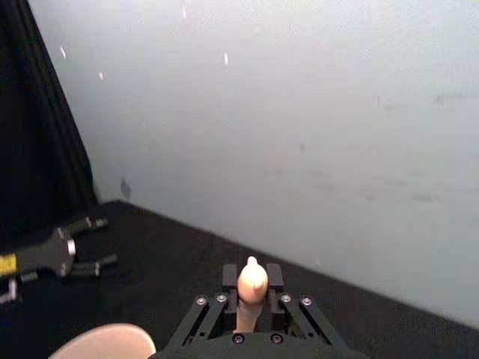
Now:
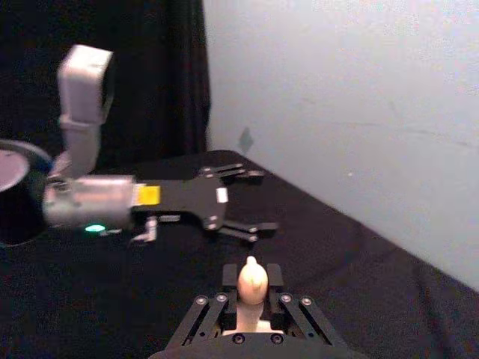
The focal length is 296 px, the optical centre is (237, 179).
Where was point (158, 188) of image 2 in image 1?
[14, 256]
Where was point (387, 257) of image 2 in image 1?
[227, 255]
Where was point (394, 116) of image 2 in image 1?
[205, 153]
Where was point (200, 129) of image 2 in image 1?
[85, 187]
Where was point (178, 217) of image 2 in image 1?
[34, 273]
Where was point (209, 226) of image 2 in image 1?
[61, 274]
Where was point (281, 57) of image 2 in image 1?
[128, 120]
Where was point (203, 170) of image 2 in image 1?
[55, 231]
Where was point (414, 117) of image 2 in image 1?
[215, 152]
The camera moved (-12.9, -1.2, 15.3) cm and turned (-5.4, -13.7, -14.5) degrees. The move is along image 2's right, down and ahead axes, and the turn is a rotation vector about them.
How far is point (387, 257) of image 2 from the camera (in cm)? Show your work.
Match in image 1: (227, 255)
Lens distortion: small
Without the rotation = (227, 255) rotated by (5.4, 13.7, 14.5) degrees = (282, 231)
Parallax in x = 282 - 387 = -105 px
Pixels from centre = 282 - 237 = 45 px
Depth = (focal length · move right - pixels from centre · move ahead) / parallax = (296 · (-12.9) - 45 · 15.3) / (-105) = (-3818.4 - 688.5) / (-105) = -4506.9 / (-105) = 42.9 cm
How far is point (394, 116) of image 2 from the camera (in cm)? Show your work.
Match in image 1: (205, 153)
Lens distortion: small
Without the rotation = (205, 153) rotated by (5.4, 13.7, 14.5) degrees = (287, 126)
Parallax in x = 287 - 394 = -107 px
Pixels from centre = 287 - 237 = 50 px
Depth = (focal length · move right - pixels from centre · move ahead) / parallax = (296 · (-12.9) - 50 · 15.3) / (-107) = (-3818.4 - 765) / (-107) = -4583.4 / (-107) = 42.8 cm
